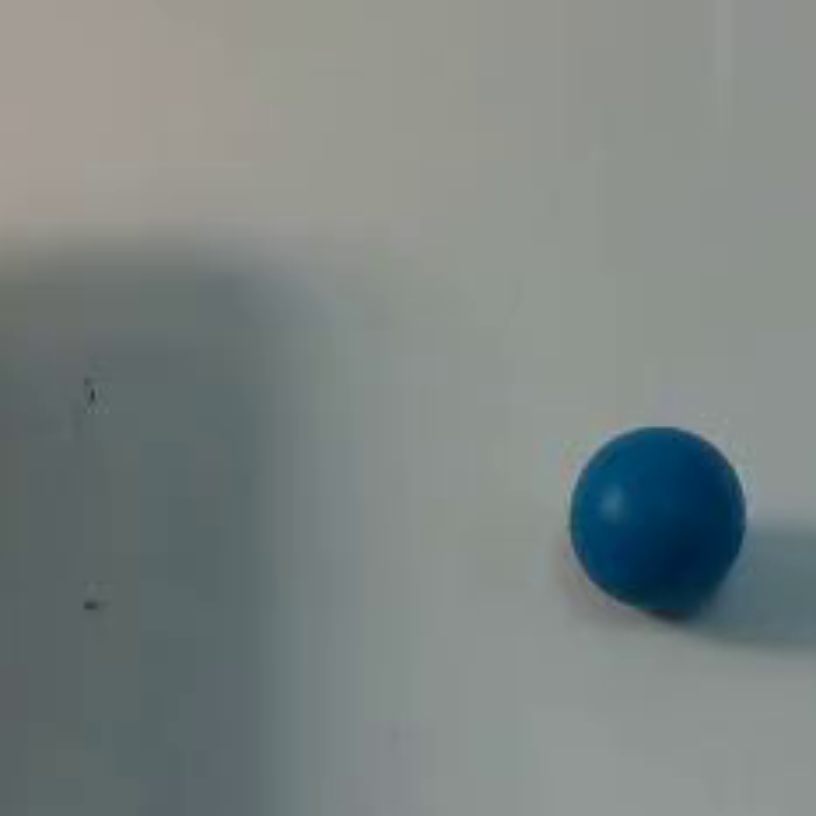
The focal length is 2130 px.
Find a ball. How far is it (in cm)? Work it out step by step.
Pixel: (656, 516)
Edge pixels: (616, 601), (699, 435)
Apparent span = sqrt((699 - 616)^2 + (601 - 435)^2) = 186 px
Real span ≈ 4.2 cm
Distance from the camera = focal length * real span / apparent span = 2130 * 4.2 / 186 = 48.1 cm
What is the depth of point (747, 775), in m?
0.471
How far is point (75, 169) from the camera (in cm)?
60.2
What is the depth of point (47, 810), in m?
0.461
